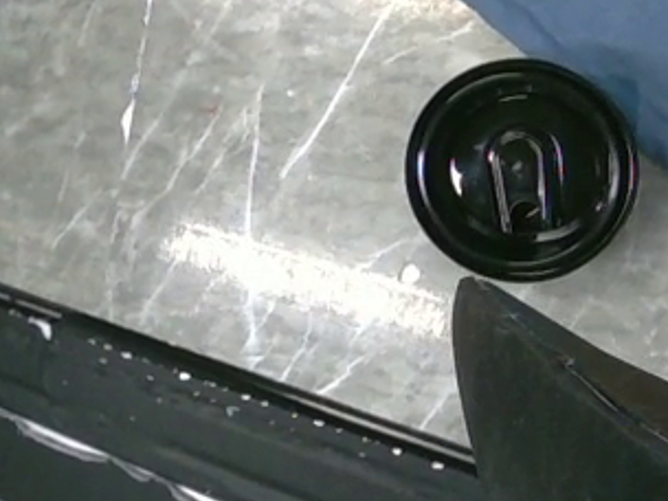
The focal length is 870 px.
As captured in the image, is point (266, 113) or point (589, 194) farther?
point (266, 113)

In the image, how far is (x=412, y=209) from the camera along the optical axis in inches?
16.50

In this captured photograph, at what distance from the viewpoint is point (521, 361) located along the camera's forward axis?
0.382ft

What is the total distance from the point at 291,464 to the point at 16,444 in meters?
0.182

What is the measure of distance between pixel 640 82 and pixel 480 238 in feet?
0.310

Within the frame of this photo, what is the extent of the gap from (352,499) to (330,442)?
0.097ft

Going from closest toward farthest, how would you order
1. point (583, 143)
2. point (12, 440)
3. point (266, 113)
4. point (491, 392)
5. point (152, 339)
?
point (491, 392)
point (583, 143)
point (266, 113)
point (152, 339)
point (12, 440)

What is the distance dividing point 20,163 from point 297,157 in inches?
7.13

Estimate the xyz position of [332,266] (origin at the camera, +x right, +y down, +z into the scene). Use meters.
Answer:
(-0.001, 0.008, 0.436)

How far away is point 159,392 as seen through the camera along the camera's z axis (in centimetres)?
47.9

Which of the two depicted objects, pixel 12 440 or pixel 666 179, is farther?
pixel 12 440

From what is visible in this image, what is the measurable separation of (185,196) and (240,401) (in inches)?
4.43

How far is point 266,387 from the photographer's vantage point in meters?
0.456

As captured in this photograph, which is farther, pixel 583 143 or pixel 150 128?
pixel 150 128

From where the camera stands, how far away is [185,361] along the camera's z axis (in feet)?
1.551

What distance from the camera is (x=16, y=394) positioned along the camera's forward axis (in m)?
0.515

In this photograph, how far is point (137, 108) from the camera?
0.468 meters

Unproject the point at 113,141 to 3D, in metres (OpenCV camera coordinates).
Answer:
(-0.125, -0.061, 0.476)

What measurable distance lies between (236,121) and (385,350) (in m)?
0.139

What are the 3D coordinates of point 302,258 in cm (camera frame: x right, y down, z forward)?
(-1.7, 0.4, 44.2)

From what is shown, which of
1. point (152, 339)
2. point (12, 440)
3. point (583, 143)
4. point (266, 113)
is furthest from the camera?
point (12, 440)

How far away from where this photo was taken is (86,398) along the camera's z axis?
49.7 cm

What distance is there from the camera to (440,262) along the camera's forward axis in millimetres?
417
